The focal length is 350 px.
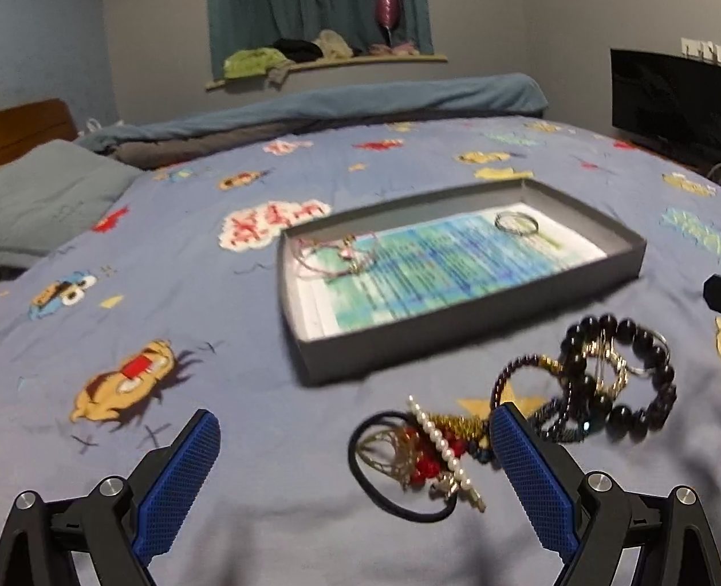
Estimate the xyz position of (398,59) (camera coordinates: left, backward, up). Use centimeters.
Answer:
(-26.1, -200.4, 158.2)

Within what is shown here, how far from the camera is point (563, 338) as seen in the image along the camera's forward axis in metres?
0.203

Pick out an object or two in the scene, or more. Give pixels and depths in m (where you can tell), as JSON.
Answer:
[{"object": "thin pink string bracelet", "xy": [328, 257]}, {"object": "shallow grey cardboard tray", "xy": [471, 326], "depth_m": 0.209}, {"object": "black elastic hair tie", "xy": [397, 498]}, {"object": "grey-blue pillow", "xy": [36, 200]}, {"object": "white pearl bar clip", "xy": [442, 446], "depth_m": 0.146}]

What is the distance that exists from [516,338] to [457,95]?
121.3 centimetres

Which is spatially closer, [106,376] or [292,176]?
[106,376]

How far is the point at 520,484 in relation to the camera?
0.260ft

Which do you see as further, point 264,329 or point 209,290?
point 209,290

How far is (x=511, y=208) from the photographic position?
0.381 m

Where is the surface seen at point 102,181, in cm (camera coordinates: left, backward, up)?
(73.5, -77.6, 33.2)

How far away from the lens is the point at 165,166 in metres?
1.028

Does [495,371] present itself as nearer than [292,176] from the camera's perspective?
Yes

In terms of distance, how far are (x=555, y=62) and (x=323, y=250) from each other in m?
2.399

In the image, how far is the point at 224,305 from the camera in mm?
293

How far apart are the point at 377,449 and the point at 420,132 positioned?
95.2 cm

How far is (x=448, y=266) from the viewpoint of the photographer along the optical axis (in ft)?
0.982

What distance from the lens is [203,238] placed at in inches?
17.03

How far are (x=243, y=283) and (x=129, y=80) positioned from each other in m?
2.408

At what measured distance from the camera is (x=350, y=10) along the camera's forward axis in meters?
2.189
